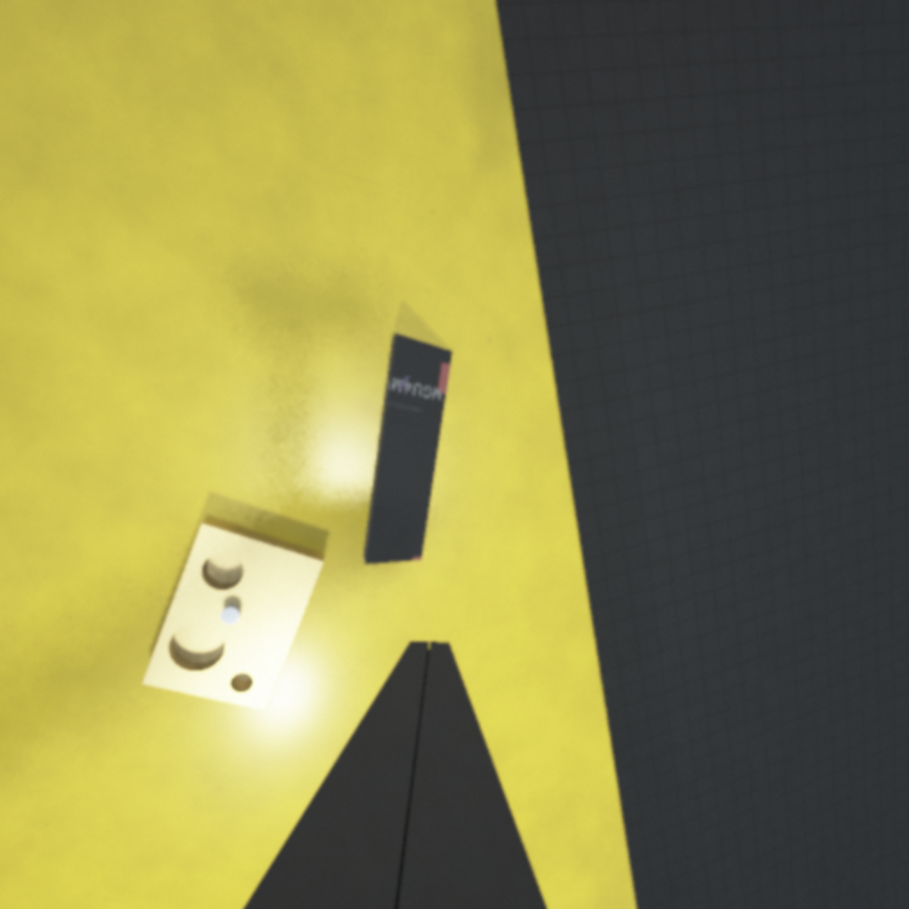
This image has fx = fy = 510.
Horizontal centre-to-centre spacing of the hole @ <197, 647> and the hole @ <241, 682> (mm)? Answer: 38 millimeters
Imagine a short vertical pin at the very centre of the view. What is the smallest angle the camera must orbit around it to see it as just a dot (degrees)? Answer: 14 deg
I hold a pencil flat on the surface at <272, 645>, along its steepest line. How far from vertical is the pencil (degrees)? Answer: 90 deg
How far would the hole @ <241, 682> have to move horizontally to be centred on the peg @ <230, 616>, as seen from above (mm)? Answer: 51 millimeters
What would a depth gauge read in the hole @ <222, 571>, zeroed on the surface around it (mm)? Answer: 14 millimeters
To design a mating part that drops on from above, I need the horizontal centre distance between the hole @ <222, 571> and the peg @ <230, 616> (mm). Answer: 28 millimeters
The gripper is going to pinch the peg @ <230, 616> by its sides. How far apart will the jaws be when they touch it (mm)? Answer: 11 millimeters
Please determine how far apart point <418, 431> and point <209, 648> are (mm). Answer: 205 millimeters
